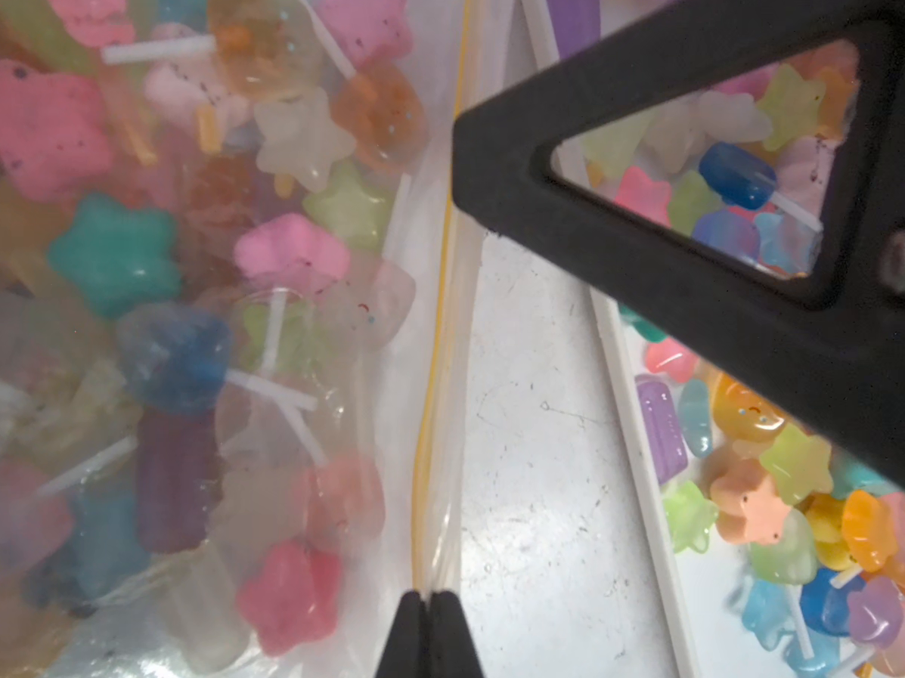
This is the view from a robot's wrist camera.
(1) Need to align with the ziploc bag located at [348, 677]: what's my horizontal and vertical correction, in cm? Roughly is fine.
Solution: 2 cm to the left, then 4 cm down.
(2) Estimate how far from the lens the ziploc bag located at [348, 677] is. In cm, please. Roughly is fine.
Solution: Approximately 13 cm.
